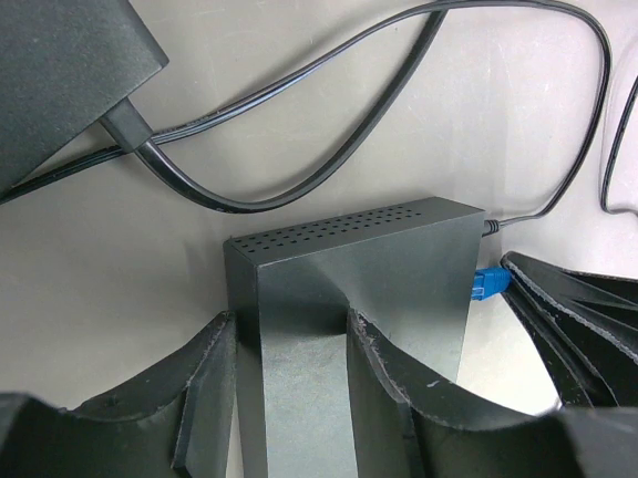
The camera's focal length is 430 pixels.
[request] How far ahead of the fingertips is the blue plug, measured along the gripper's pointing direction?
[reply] Approximately 1.8 in.
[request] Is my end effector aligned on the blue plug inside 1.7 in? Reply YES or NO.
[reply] NO.
